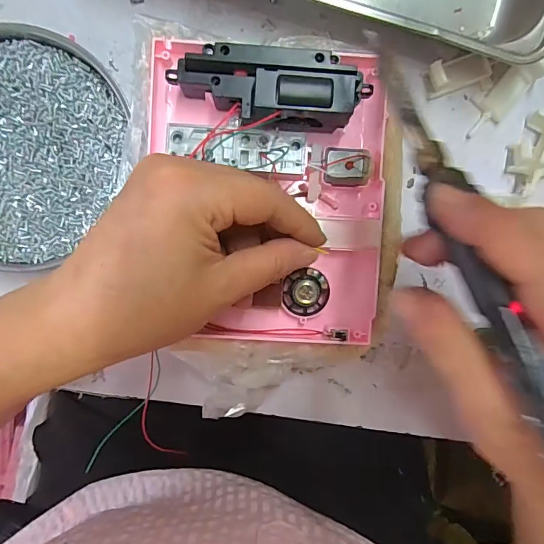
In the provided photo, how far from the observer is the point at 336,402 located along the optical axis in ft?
0.968

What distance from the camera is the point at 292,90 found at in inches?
8.42

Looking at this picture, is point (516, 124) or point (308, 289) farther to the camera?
point (516, 124)

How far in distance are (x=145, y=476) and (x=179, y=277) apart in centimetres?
21.3

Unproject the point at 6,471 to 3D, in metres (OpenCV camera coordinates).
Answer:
(-0.363, 0.272, 0.592)

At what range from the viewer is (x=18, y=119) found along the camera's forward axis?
263mm

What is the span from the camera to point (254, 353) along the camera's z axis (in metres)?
0.252

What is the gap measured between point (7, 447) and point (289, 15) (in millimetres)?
637

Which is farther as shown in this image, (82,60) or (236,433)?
(236,433)

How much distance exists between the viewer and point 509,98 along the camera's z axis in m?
0.285

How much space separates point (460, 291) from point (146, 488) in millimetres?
262

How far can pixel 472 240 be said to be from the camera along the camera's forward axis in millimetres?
143

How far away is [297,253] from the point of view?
0.699ft

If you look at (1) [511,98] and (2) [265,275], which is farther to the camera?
(1) [511,98]

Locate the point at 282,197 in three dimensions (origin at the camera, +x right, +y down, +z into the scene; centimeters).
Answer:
(0.5, -3.3, 19.5)

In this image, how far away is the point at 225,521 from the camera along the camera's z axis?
0.790 ft

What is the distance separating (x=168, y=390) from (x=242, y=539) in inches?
4.14

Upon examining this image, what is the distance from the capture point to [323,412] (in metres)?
0.295

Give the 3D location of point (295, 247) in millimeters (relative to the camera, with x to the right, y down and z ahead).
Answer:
(12, -12, 212)

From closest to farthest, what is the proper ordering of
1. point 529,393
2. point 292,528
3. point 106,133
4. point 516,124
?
1. point 529,393
2. point 292,528
3. point 106,133
4. point 516,124

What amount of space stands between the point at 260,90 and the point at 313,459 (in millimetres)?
353

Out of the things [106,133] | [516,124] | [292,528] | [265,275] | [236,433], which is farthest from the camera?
[236,433]

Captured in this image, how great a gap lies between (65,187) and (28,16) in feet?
0.351
